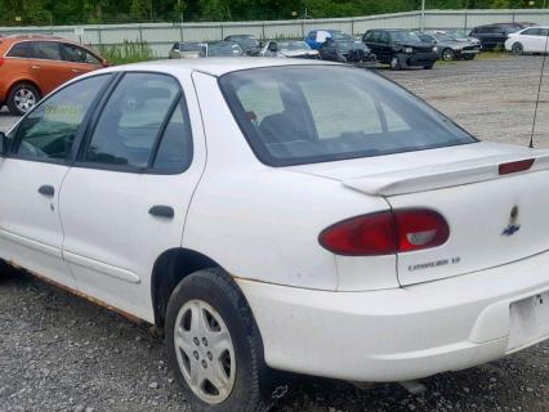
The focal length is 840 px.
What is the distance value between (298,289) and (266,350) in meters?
0.33

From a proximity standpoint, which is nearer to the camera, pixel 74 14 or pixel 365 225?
pixel 365 225

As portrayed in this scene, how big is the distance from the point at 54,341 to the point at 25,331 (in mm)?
279

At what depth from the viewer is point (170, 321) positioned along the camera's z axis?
3775 millimetres

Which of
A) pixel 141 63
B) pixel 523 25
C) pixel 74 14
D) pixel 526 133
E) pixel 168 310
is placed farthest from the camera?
pixel 74 14

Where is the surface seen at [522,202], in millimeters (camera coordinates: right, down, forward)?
(1025, -13, 3472)

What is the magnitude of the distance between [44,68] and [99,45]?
25343 mm

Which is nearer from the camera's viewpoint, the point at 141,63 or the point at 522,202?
the point at 522,202

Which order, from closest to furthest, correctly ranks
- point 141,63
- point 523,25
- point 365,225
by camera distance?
point 365,225 < point 141,63 < point 523,25

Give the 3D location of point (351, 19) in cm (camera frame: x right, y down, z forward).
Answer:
(485, -1176, 5368)

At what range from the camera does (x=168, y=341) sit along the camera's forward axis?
3.83 metres

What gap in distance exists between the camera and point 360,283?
10.2ft

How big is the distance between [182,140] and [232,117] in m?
0.29

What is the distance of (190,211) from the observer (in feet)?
11.8

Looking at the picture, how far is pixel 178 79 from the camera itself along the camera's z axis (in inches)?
160

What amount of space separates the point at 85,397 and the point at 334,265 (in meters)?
1.63

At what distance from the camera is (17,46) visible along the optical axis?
18.6 m

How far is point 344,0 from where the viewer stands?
6829 centimetres

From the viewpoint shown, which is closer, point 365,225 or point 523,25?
point 365,225

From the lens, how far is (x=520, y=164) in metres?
3.47

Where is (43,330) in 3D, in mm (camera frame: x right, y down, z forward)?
(-1376, 740, 4955)

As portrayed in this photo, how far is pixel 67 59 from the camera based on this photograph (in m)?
19.2

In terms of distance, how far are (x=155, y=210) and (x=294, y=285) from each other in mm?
895
